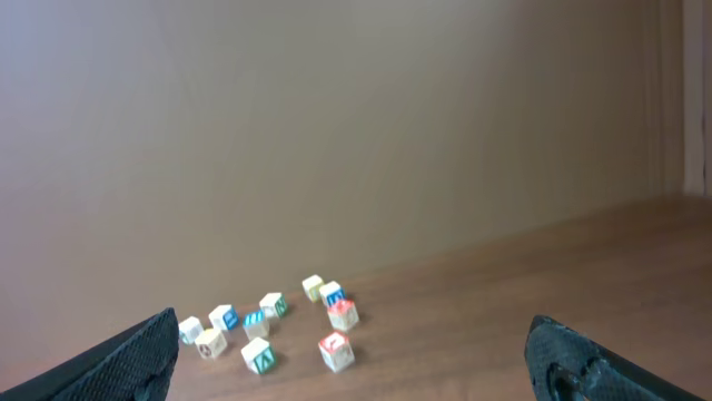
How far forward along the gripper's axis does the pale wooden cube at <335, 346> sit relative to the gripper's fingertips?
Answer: Estimated 0.254 meters.
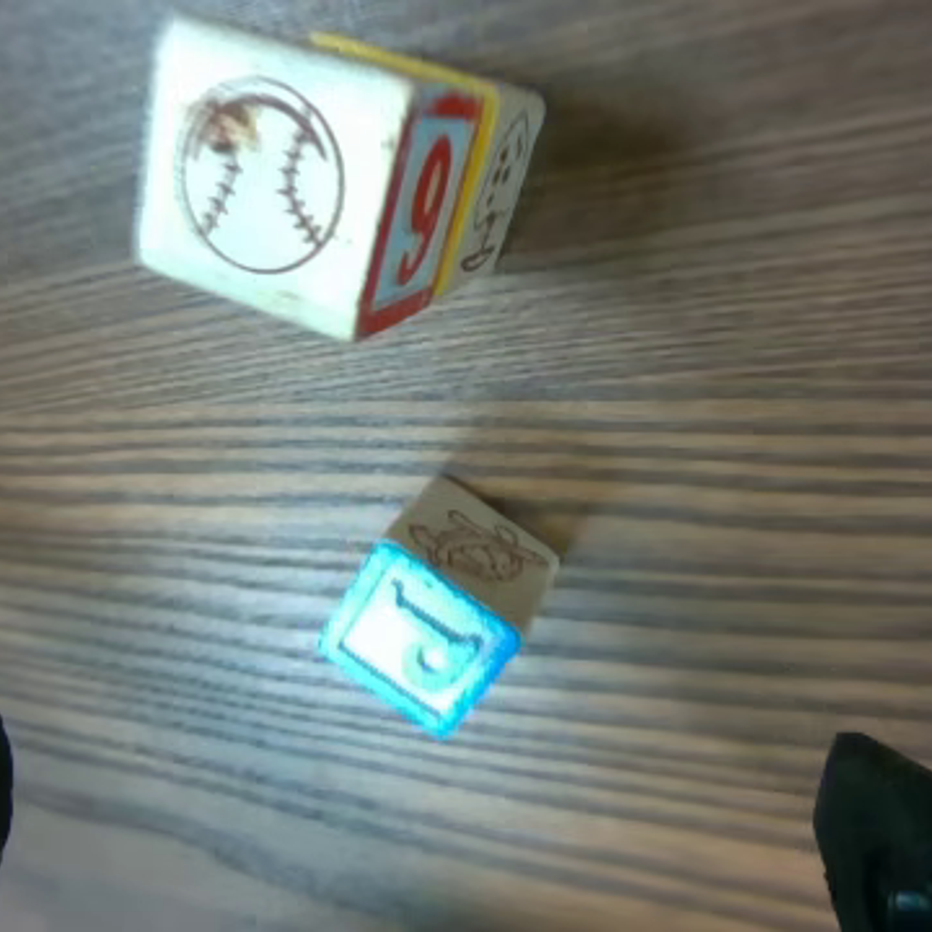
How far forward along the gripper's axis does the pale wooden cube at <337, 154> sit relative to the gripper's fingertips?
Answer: Estimated 0.022 meters.
